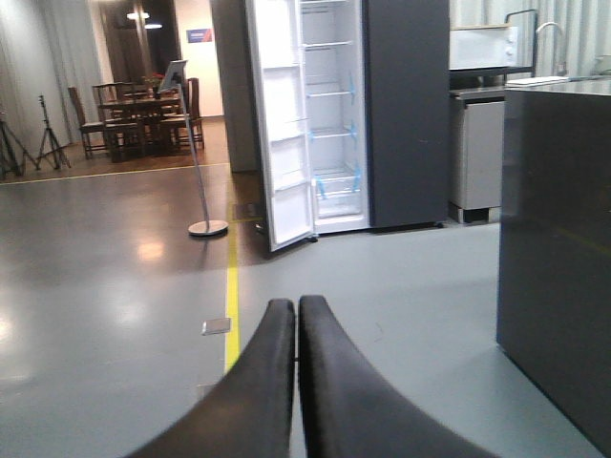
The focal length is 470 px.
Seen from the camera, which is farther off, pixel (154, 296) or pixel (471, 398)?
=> I'd go with pixel (154, 296).
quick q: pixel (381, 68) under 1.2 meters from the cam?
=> no
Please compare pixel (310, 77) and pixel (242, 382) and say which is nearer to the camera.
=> The nearer one is pixel (242, 382).
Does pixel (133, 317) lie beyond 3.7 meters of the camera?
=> no
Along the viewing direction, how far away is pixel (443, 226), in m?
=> 2.93 meters.
